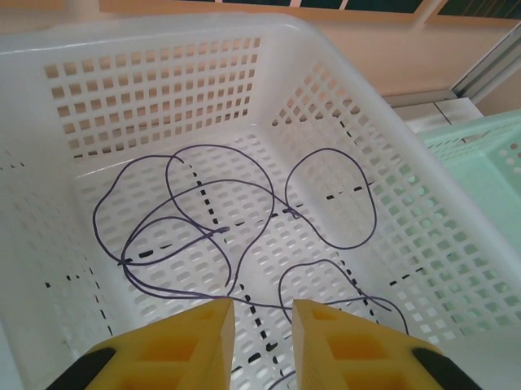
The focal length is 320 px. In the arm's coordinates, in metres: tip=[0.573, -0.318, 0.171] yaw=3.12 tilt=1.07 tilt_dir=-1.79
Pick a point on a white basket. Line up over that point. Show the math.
White basket: at (146, 81)
Going straight down, the gripper lands at: (185, 364)
Gap right in the image: about -0.062 m
Gap up in the image: about 0.176 m
Image right, in the arm's axes = (cos(yaw), sin(yaw)) = (cos(3.12), sin(3.12)) = (-1.000, 0.022)
Image up, in the arm's axes = (-sin(yaw), cos(yaw)) = (-0.022, -1.000)
Move = gap right * image right + gap up * image up = -0.062 * (-1.000, 0.022) + 0.176 * (-0.022, -1.000) = (0.058, -0.177) m
New position = tip + move = (0.573, -0.318) + (0.058, -0.177) = (0.631, -0.495) m
Length of the move = sqrt(0.058^2 + (-0.177)^2) = 0.186 m
Lined up already (within 0.02 m)? 0.186 >= 0.02, so no
